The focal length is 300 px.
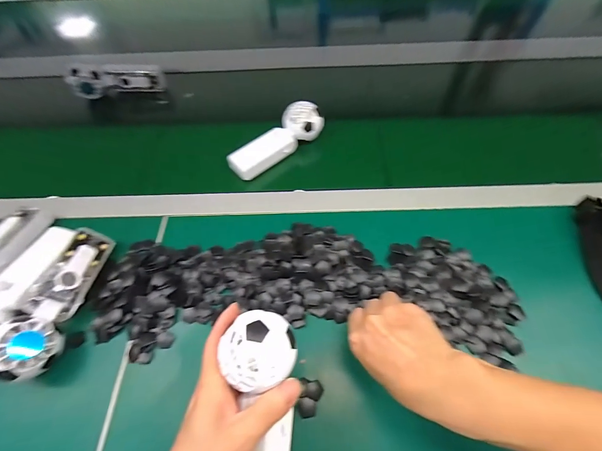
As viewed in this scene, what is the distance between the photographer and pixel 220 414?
22.6 cm

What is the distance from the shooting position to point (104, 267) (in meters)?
0.40

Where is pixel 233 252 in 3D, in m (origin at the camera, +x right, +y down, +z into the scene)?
(-0.091, 0.037, 0.407)

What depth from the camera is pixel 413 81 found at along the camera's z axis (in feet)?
4.03

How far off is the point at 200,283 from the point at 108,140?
0.39 meters

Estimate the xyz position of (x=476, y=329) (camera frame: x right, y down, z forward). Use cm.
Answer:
(20.0, 11.8, 34.4)

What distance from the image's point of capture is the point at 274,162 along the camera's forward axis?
1.614ft

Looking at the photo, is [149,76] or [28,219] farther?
[149,76]

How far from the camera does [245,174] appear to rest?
0.47 metres

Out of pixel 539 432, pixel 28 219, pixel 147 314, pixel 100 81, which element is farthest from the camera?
pixel 100 81

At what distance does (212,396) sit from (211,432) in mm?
25

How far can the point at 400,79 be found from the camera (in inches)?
48.91

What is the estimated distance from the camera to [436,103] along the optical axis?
121.9cm

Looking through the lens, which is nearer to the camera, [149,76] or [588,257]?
[588,257]

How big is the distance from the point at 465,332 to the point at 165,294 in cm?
35.3

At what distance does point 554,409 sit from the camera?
0.20 m

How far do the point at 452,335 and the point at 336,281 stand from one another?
14.1 centimetres

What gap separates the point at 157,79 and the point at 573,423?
761 mm

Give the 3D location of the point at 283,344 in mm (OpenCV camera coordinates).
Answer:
(-14, 94, 238)

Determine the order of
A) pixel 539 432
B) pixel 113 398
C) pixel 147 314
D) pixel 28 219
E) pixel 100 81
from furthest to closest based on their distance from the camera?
1. pixel 100 81
2. pixel 28 219
3. pixel 147 314
4. pixel 113 398
5. pixel 539 432

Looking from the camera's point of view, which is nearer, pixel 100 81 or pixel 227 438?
pixel 227 438

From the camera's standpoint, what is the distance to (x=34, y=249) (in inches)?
14.99

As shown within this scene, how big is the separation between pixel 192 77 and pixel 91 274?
0.52m
